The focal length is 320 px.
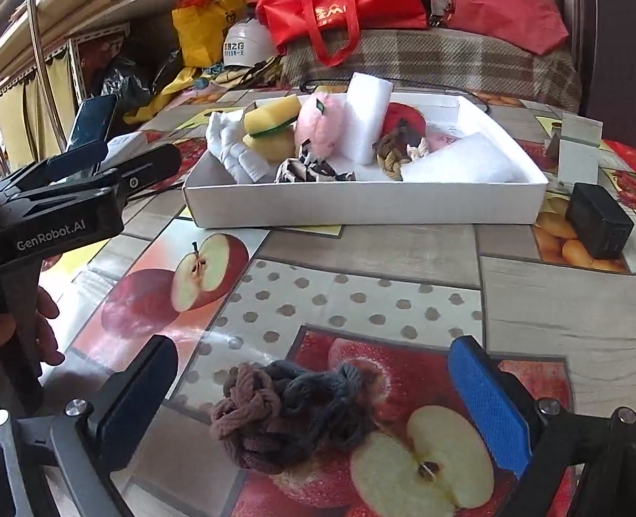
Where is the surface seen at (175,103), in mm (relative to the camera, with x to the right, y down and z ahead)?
(-469, -505, 904)

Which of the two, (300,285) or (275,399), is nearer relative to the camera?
(275,399)

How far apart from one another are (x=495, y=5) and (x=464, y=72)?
18.1cm

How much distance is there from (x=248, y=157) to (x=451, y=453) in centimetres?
26.4

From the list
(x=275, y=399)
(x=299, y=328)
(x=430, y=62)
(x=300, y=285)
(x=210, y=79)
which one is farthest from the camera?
(x=210, y=79)

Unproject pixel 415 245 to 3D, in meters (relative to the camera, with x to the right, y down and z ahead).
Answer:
(0.070, -0.009, 0.226)

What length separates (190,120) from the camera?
54.0 centimetres

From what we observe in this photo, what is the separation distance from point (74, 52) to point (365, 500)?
4.228 ft

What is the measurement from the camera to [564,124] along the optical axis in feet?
0.819

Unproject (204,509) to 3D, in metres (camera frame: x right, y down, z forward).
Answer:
(-0.049, 0.111, 0.104)

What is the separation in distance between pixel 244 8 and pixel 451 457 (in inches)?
45.52

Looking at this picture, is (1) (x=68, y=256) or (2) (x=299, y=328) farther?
(1) (x=68, y=256)

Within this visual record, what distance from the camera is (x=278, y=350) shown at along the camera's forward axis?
0.562ft

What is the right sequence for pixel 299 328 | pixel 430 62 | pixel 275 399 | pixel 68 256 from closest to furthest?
pixel 275 399 → pixel 299 328 → pixel 68 256 → pixel 430 62

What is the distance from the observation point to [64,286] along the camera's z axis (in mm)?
222

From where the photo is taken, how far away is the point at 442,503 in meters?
0.101

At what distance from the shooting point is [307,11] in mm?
582

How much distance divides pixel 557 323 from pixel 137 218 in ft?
1.190

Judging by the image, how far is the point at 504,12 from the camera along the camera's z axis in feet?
1.430

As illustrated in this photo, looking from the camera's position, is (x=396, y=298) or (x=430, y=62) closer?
(x=396, y=298)

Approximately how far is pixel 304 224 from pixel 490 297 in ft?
0.480

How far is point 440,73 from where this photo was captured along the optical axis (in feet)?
1.969

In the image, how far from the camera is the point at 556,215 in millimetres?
239
